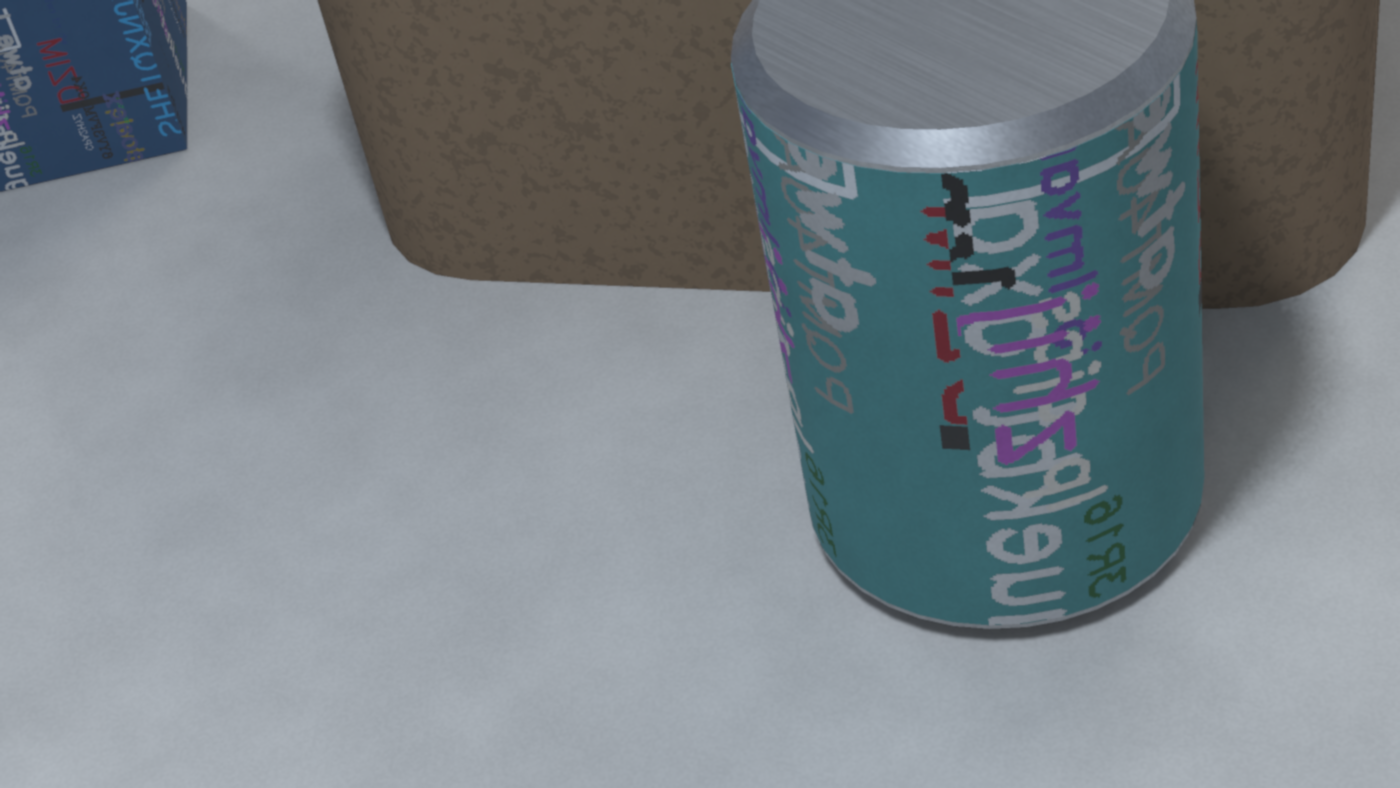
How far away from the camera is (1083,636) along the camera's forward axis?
41.5 centimetres

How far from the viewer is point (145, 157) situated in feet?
1.883

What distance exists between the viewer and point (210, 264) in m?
0.539

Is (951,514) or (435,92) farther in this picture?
(435,92)

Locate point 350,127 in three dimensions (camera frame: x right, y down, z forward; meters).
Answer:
(-0.085, -0.065, 0.572)

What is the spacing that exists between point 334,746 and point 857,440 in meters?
0.112

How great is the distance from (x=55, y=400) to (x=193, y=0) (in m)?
0.160

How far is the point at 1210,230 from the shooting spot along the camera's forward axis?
1.511 ft

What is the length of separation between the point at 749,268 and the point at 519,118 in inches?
2.29

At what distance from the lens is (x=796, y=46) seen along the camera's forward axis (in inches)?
14.55

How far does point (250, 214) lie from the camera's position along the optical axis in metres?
0.551

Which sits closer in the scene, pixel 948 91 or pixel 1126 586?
pixel 948 91

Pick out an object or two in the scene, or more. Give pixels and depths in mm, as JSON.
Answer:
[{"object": "can", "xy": [984, 290], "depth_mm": 362}]

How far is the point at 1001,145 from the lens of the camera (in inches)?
13.63

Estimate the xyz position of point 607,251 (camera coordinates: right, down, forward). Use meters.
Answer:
(-0.020, -0.031, 0.503)

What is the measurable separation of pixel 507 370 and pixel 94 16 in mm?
141

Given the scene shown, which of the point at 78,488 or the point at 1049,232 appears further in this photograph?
the point at 78,488

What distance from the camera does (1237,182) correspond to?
1.483ft
